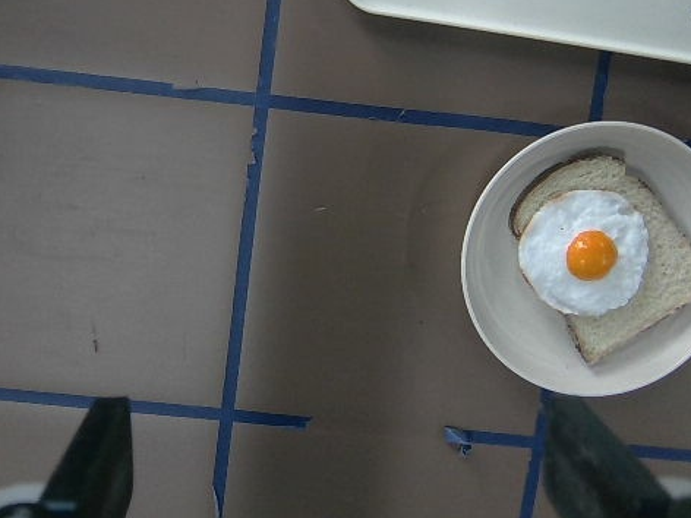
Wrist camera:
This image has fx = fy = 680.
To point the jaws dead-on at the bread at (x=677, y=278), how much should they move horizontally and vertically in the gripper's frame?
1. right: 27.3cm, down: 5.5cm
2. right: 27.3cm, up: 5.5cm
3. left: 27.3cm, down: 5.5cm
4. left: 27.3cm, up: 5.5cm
1.
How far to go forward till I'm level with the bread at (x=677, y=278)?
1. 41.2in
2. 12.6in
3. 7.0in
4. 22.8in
2.
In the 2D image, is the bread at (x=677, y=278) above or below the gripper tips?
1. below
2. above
2.
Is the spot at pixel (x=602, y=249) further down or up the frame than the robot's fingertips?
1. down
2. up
2.
